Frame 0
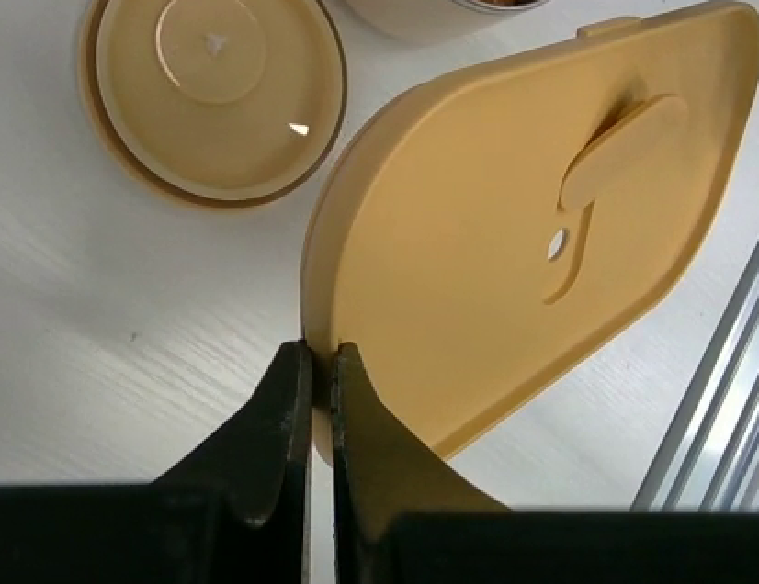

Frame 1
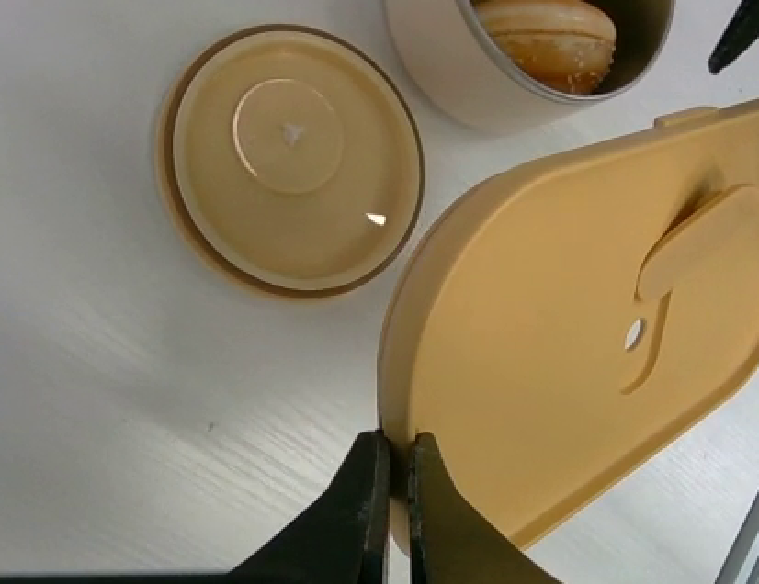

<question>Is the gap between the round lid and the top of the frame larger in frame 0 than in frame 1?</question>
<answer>no</answer>
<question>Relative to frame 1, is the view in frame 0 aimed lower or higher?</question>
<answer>lower</answer>
